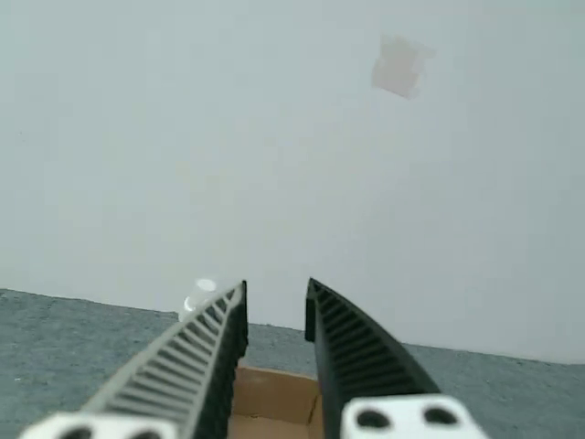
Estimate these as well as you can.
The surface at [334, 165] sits 497mm from the camera.
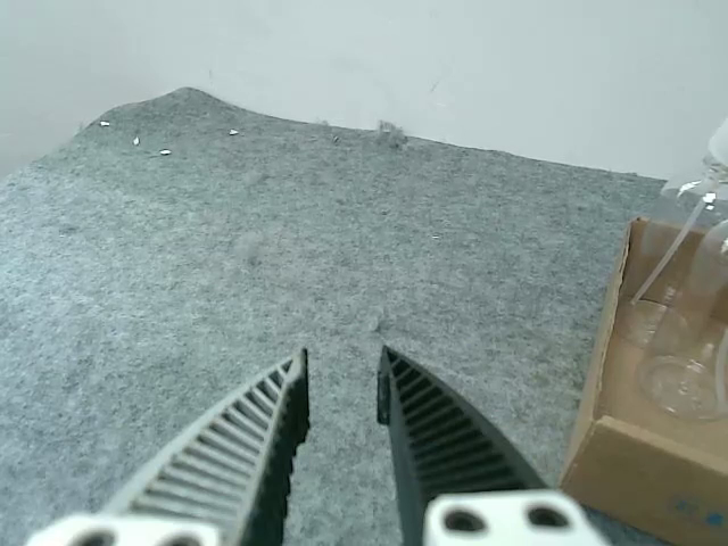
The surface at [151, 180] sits 452mm from the camera.
